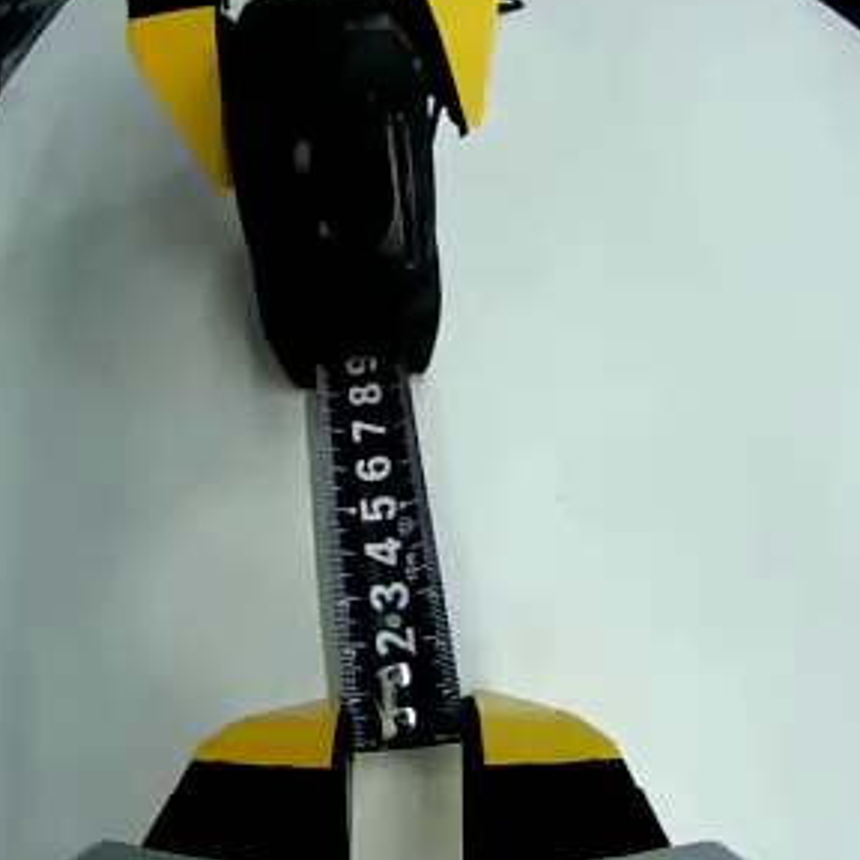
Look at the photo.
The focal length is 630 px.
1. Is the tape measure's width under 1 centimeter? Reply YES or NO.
NO
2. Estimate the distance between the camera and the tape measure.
11.7 centimeters
